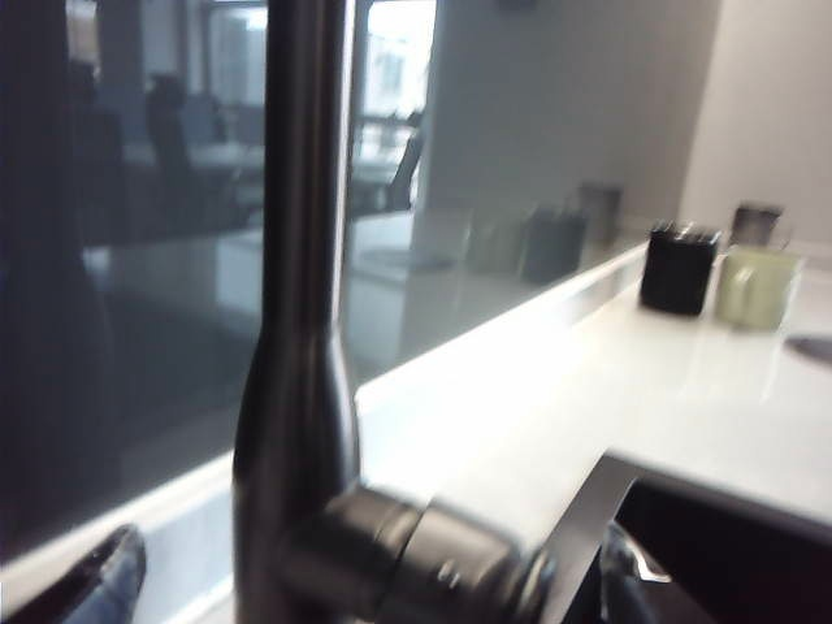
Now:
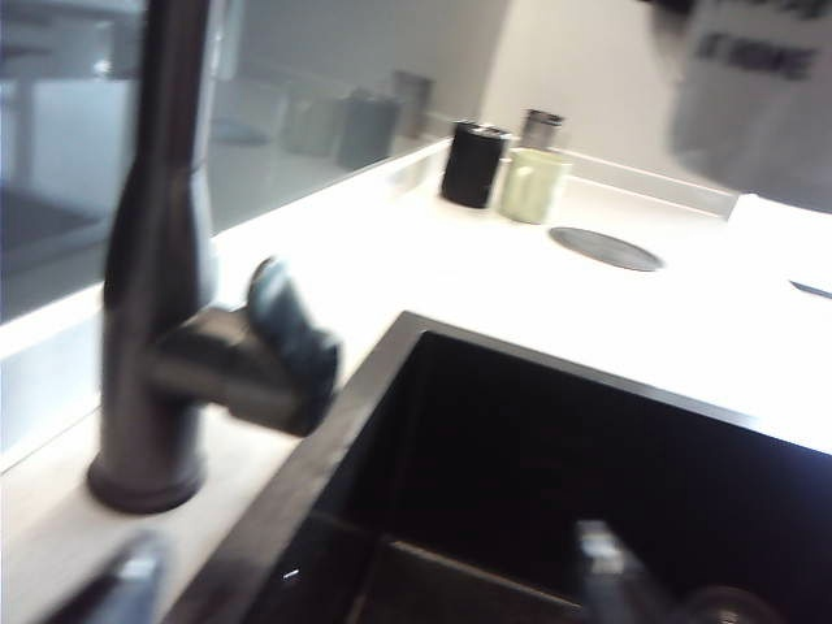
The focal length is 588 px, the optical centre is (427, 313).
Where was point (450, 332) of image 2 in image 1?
[666, 484]
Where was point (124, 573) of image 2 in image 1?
on the gripper
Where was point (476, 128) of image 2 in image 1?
[677, 235]
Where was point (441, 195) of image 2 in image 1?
[642, 303]
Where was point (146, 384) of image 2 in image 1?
[277, 580]
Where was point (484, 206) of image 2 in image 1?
[696, 312]
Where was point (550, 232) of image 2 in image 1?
[787, 342]
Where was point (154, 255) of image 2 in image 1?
[286, 430]
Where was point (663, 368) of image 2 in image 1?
out of view
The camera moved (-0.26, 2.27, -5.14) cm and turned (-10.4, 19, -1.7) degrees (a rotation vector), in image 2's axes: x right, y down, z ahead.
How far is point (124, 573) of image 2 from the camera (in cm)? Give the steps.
Match in image 1: it moves with the camera, so can't triangulate
Estimated depth ≈ 8.3 cm
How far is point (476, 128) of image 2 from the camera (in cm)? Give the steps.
Match in image 1: (677, 235)
Lens distortion: small
Corrected for the turn = (677, 235) rotated by (10.4, -19, 1.7) degrees = (477, 137)
Disparity in y = 137 - 128 = 9 px, too small to triangulate
Estimated depth ≈ 86.9 cm
